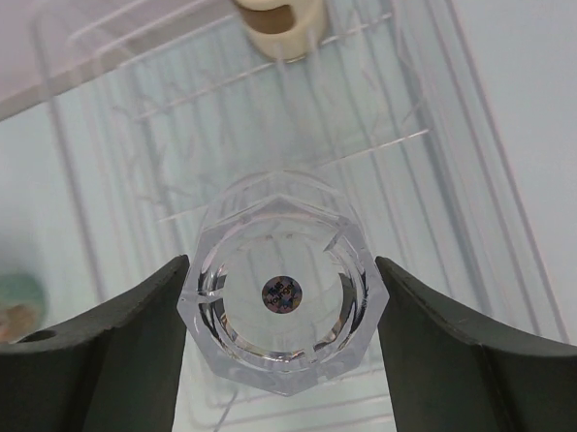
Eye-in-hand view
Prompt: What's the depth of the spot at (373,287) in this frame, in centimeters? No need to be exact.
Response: Its depth is about 12 cm.

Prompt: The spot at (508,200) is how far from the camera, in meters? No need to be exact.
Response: 0.33 m or so.

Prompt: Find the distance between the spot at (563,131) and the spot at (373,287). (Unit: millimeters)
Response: Roughly 301 mm in a straight line.

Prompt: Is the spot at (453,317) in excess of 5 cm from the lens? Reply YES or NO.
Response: YES

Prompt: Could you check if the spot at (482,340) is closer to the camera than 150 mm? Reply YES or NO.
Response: YES

